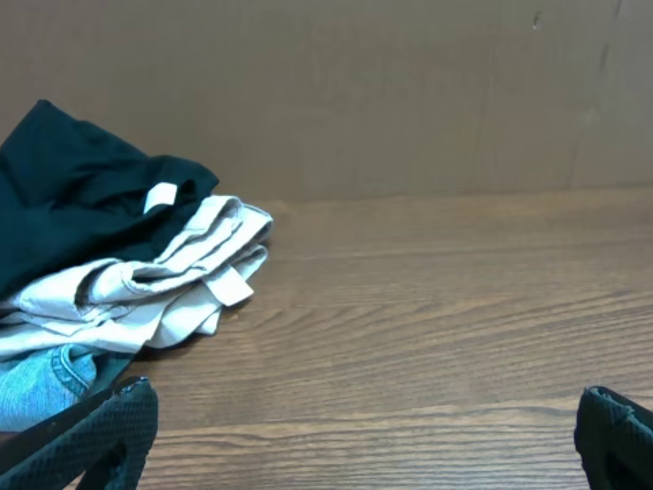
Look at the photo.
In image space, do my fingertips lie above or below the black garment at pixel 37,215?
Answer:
Below
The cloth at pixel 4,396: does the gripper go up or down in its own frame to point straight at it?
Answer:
down
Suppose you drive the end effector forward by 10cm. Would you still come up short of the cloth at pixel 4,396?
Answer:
Yes
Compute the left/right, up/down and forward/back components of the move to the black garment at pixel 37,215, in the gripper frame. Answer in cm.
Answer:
left: 25.3; down: 5.4; forward: 23.8
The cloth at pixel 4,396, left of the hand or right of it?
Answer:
left
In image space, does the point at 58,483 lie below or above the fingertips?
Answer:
Below
